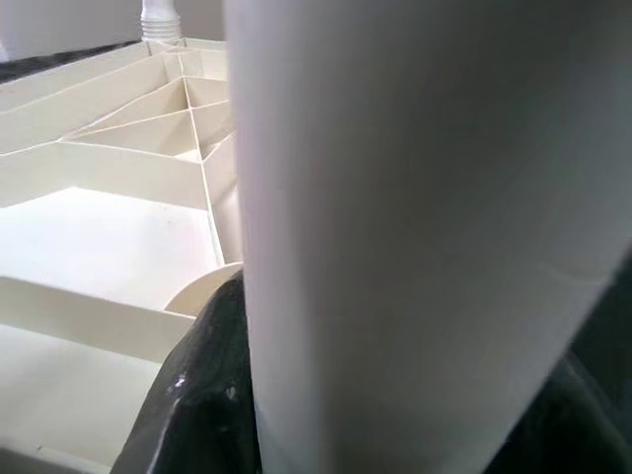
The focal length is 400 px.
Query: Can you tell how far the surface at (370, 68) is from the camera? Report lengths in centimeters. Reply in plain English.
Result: The surface at (370, 68) sits about 4.1 centimetres away.
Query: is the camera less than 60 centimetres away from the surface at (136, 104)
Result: Yes.
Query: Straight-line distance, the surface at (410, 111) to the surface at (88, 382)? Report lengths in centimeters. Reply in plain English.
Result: Straight line: 14.6 centimetres.
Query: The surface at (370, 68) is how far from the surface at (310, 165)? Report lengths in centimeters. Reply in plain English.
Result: Estimated: 1.2 centimetres.
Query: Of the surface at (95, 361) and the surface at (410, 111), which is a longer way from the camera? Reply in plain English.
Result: The surface at (95, 361), it's more distant.
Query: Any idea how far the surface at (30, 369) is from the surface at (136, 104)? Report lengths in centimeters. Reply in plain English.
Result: Straight line: 22.1 centimetres.
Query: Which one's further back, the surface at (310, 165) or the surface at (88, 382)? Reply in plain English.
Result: That's the surface at (88, 382).
